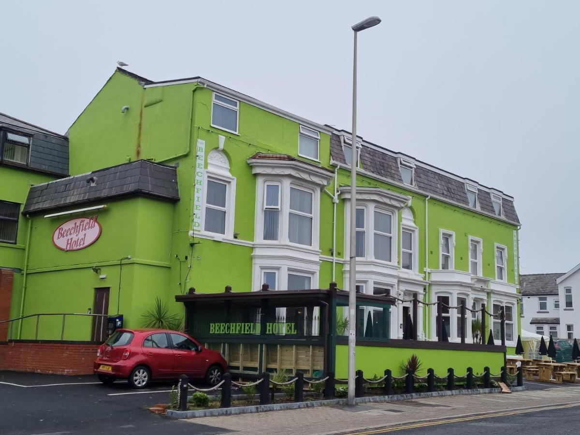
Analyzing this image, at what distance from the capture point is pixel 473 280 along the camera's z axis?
33.1 meters

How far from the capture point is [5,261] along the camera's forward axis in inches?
960

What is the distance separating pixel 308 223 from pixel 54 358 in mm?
9939

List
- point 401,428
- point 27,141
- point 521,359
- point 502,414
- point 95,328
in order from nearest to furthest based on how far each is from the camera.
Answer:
point 401,428
point 502,414
point 95,328
point 27,141
point 521,359

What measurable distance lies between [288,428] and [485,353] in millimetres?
13674

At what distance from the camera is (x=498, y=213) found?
37188 millimetres

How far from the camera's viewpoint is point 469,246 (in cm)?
3381

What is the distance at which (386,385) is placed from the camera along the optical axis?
18531mm

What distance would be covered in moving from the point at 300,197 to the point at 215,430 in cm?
1320

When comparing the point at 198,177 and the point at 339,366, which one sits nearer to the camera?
the point at 339,366

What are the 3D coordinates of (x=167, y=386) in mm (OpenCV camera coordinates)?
(-3280, 4553, 17844)

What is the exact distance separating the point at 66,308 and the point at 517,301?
24.8 m

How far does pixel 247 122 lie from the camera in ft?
78.2

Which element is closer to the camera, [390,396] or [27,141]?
[390,396]

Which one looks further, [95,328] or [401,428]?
[95,328]

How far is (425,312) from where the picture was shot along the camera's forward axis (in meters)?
30.6

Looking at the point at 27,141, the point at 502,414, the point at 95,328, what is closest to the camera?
the point at 502,414

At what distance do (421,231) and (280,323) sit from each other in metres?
13.8

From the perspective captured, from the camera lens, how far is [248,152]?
2362 cm

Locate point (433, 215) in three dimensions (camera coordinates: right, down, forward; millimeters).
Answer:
(6876, -104, 31859)

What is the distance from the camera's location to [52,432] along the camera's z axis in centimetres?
1147

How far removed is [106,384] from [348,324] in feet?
21.7

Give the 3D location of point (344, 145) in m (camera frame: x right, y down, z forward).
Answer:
(2.35, -3.11, 28.73)
